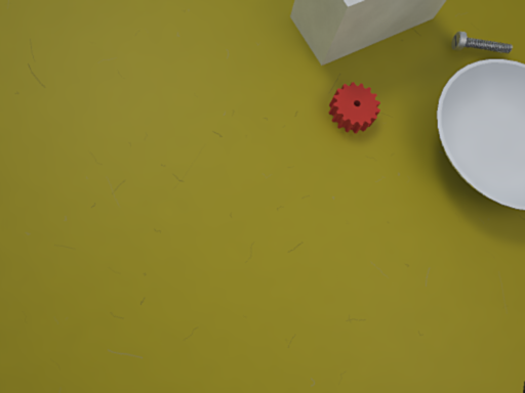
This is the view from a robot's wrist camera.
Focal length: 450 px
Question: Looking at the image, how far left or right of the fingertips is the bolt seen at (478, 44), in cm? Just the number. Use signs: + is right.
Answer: +18.3

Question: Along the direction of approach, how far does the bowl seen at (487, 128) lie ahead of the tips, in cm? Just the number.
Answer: 28.1

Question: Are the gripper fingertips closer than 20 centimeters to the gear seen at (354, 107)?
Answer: No.

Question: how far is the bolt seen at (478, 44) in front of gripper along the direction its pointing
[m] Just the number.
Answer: 0.308

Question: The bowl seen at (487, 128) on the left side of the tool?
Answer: No.

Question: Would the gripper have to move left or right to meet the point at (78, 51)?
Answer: left

